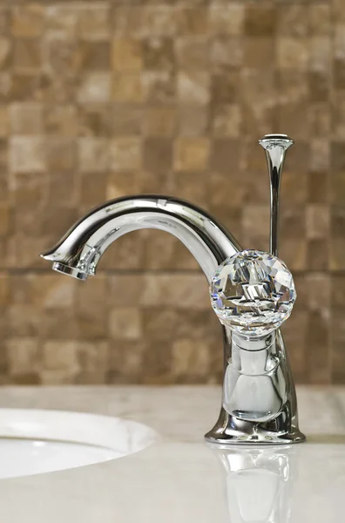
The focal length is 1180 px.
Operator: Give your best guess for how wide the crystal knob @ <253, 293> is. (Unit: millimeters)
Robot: 51 millimetres.
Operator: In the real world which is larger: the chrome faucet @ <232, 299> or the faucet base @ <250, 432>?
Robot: The chrome faucet.
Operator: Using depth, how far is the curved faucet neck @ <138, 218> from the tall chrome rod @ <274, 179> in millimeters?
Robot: 88 millimetres.
